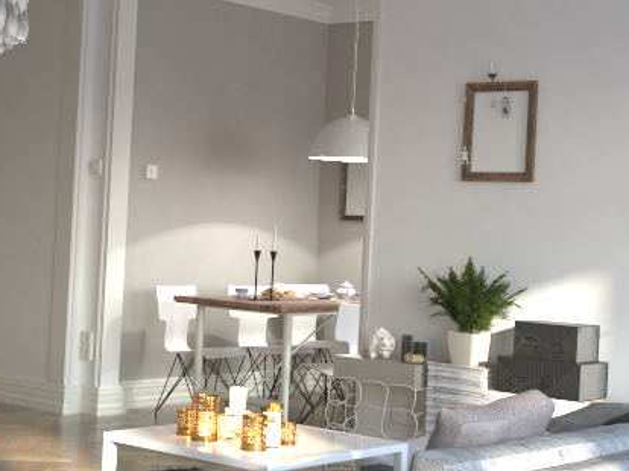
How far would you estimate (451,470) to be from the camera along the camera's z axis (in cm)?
272

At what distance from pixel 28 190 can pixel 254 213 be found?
1.64m

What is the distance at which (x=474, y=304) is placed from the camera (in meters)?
6.08

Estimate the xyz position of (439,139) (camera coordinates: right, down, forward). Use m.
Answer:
(0.61, -0.47, 6.52)

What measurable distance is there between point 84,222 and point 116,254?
0.89 feet

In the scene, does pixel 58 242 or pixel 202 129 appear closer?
pixel 58 242

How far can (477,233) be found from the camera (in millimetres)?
6367

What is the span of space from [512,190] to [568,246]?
398 mm

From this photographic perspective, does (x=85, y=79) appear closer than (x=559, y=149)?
No

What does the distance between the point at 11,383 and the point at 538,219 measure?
380 cm

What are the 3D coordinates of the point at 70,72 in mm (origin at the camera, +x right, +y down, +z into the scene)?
(-1468, -985, 8138)

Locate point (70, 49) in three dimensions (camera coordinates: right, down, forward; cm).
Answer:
(-147, -112, 814)

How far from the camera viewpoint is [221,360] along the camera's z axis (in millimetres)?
9104

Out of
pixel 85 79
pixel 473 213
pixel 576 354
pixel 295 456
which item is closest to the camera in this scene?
pixel 295 456

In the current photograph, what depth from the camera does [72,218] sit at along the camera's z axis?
8.09 metres

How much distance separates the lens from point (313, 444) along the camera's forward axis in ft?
14.1

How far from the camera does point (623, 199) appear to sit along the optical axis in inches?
231

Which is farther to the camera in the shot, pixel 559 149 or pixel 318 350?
pixel 318 350

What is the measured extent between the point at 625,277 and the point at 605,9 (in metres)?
1.19

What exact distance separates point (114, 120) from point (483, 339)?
302 centimetres

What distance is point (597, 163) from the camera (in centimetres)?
596

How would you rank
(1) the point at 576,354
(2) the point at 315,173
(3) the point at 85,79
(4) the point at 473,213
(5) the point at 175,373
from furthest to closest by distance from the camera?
1. (2) the point at 315,173
2. (5) the point at 175,373
3. (3) the point at 85,79
4. (4) the point at 473,213
5. (1) the point at 576,354

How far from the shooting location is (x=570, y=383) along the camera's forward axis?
5.75m
